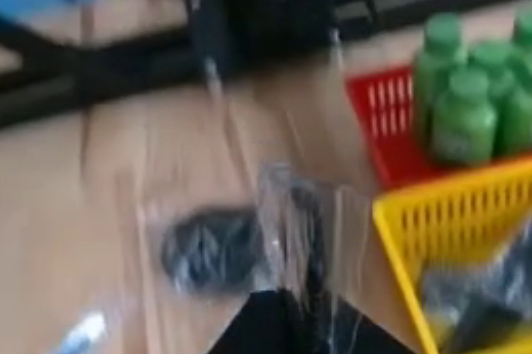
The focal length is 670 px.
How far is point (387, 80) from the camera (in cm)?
46.7
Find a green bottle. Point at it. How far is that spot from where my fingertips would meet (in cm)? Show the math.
Where the fingertips would meet: pixel (304, 317), depth ≈ 10.9 cm
Green bottle: pixel (463, 136), depth ≈ 39.3 cm
Forward = object depth - fingertip depth = 39.3 - 10.9 = 28.4 cm
Right of the fingertips ≈ 12.2 cm
Down from the fingertips ≈ -5.9 cm
Distance = sqrt(forward^2 + right^2 + down^2) = sqrt(28.4^2 + 12.2^2 + (-5.9)^2) = 31.5 cm
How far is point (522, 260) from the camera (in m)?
0.380
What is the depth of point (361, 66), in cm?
55.8
